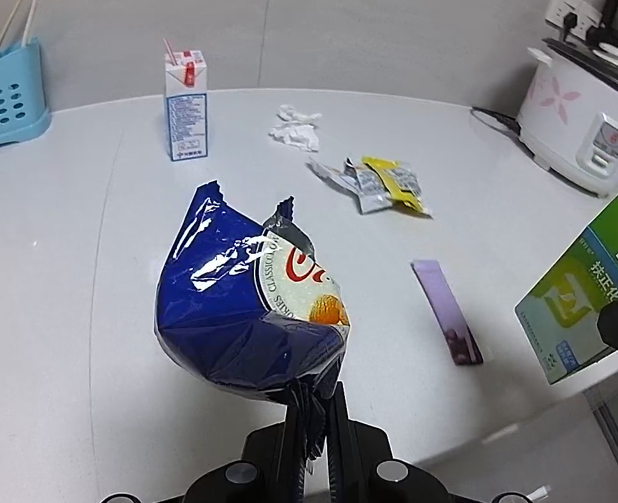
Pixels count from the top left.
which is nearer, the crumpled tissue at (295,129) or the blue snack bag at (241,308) The blue snack bag
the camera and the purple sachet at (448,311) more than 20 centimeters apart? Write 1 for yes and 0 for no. 1
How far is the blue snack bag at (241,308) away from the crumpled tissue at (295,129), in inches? 15.6 inches
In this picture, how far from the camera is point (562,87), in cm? 47.9 centimeters
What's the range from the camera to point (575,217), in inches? 18.7 inches
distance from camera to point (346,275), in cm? 31.6 centimeters
